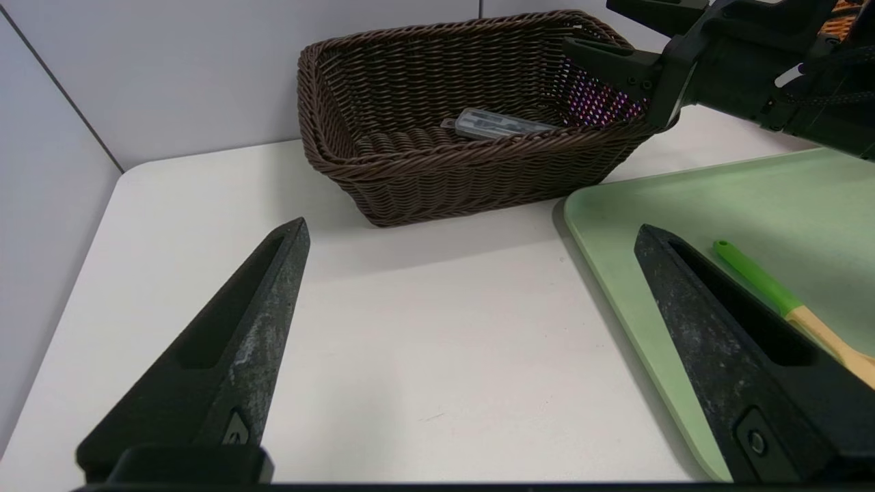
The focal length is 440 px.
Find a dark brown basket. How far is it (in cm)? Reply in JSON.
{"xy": [393, 79], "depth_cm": 44.9}
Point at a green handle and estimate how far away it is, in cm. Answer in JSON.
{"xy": [779, 294], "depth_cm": 32.5}
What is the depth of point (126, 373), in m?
0.318
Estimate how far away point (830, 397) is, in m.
0.068
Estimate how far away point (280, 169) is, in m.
0.466
